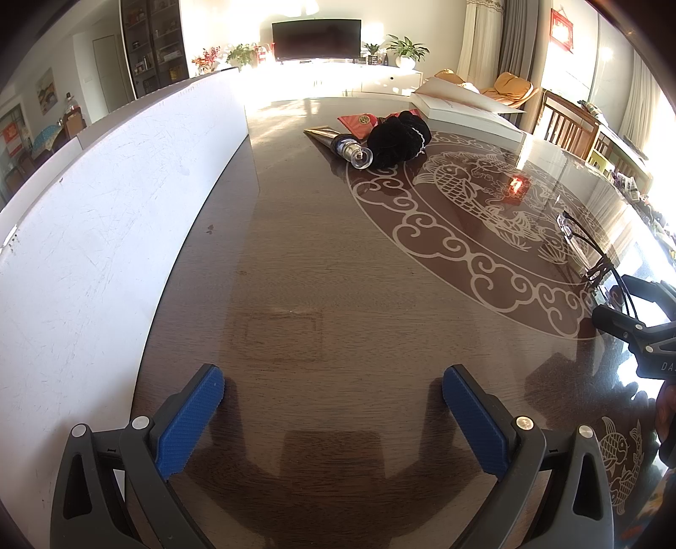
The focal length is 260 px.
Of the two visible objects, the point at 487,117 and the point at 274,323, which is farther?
the point at 487,117

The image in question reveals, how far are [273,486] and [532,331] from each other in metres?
0.165

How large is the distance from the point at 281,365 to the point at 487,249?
15.9 centimetres

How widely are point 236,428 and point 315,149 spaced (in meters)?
0.266

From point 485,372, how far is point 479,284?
0.058 metres

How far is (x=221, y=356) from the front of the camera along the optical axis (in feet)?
0.397

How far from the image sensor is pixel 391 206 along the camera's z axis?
188mm

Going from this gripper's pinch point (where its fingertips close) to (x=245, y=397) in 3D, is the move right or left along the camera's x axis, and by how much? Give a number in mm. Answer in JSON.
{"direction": "left", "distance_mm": 39}

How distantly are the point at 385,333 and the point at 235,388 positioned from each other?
79 millimetres

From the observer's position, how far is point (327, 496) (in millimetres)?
83

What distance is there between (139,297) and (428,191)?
22.9cm

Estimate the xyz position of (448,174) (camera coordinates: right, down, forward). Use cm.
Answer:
(12.0, -12.1, 22.4)

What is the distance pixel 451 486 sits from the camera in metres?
0.082

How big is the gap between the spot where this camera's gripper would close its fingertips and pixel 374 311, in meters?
0.035

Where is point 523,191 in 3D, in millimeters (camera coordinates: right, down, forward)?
(221, -117, 220)

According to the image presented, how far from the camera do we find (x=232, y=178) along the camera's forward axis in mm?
221

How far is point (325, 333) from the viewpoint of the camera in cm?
12.8

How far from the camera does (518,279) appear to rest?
14.7 cm

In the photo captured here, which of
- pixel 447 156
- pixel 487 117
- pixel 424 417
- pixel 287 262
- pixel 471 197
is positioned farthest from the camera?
pixel 487 117

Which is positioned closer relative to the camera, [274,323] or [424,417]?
[424,417]

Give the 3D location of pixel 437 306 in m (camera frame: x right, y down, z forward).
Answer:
(0.060, 0.007, 0.136)

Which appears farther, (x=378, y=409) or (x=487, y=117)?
(x=487, y=117)

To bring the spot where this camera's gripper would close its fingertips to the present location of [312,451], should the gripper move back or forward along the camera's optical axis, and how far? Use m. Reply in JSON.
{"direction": "back", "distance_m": 0.035}

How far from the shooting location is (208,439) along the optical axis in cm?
9.6

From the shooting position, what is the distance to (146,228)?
0.391ft

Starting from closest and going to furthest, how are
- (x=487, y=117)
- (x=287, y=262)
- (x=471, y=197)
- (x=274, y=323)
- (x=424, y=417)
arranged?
(x=424, y=417) → (x=274, y=323) → (x=287, y=262) → (x=471, y=197) → (x=487, y=117)

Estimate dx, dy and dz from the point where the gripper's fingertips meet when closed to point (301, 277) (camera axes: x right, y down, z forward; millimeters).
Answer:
(-17, -44, 18)
